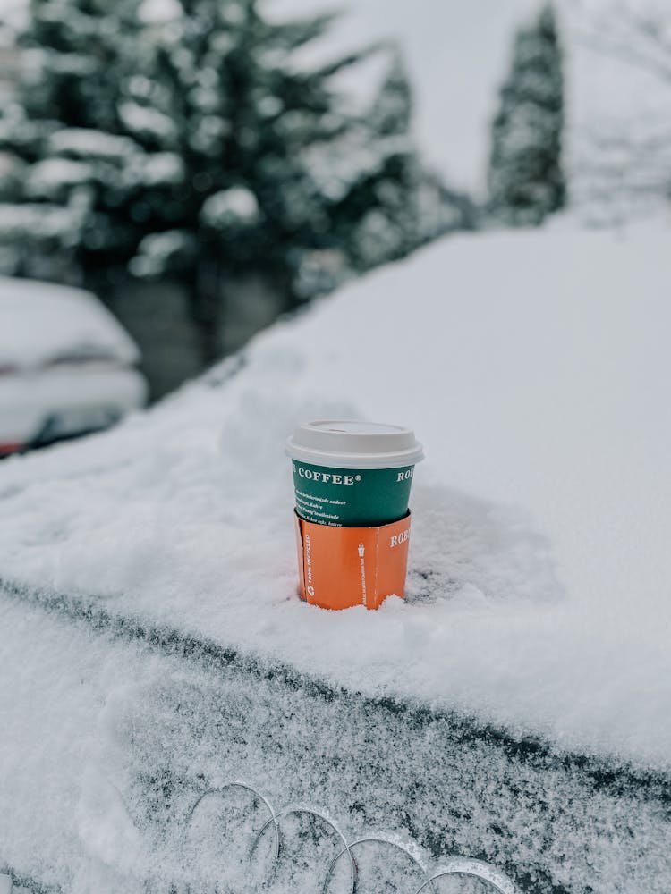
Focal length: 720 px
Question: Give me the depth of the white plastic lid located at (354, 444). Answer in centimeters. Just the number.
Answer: 46.6

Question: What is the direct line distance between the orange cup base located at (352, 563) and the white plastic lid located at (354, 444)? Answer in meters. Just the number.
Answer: 0.078

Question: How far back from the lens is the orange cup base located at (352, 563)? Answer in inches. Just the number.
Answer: 18.6

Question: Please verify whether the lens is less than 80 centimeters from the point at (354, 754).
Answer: Yep.

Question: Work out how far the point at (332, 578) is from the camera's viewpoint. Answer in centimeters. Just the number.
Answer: 48.0

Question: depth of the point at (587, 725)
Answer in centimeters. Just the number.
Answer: 41.6

